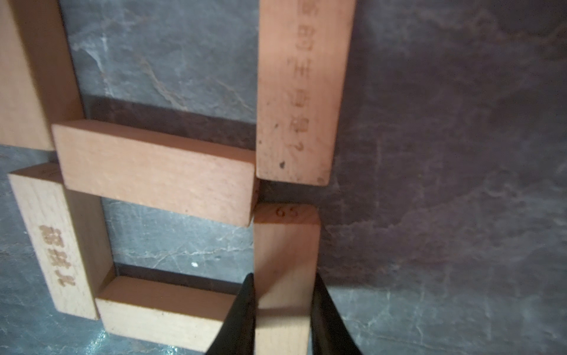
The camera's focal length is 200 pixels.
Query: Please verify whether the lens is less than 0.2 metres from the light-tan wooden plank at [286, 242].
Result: Yes
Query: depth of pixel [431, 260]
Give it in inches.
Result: 3.4
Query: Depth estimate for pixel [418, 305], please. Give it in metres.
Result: 0.096
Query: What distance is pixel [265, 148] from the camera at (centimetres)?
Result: 6.5
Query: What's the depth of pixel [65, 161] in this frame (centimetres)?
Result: 7.5
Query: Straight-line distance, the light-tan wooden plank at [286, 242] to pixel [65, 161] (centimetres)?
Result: 8.8
